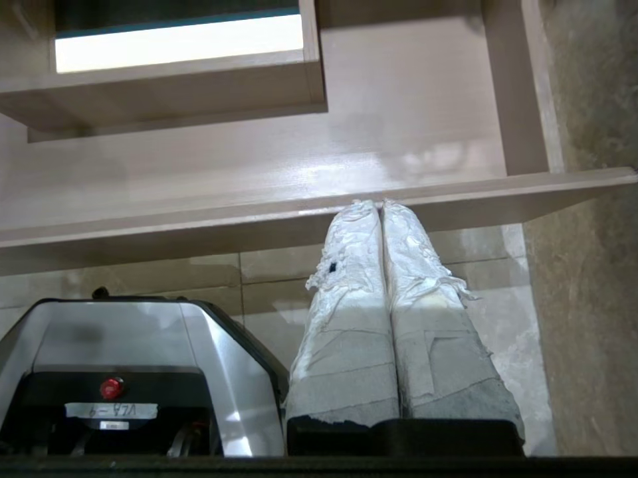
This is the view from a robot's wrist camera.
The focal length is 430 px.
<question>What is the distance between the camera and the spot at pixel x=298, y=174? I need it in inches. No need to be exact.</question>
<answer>Roughly 25in</answer>
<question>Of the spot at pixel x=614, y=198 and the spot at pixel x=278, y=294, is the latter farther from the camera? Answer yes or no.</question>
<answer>Yes</answer>
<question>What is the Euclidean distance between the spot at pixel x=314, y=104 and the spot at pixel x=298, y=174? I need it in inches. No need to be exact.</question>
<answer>Roughly 4in</answer>
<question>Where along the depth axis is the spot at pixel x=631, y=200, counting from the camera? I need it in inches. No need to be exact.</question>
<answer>Roughly 21in</answer>
